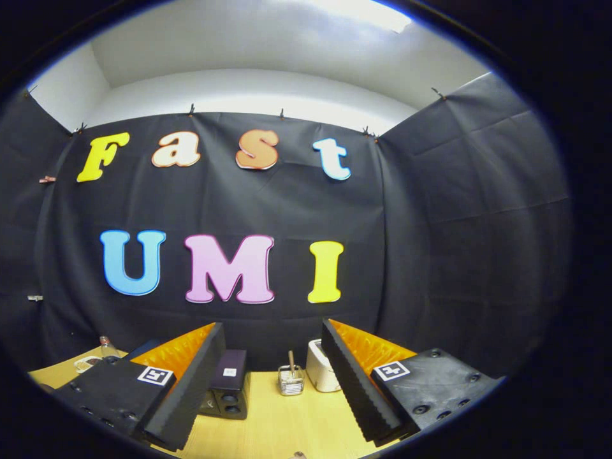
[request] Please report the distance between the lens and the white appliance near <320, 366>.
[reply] 54.5 centimetres
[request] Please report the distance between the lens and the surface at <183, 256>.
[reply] 72.8 centimetres
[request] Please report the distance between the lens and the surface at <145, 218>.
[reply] 69.1 centimetres
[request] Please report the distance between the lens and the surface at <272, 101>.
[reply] 123.0 centimetres
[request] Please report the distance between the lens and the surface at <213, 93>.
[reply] 110.9 centimetres
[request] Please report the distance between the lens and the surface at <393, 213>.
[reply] 108.3 centimetres
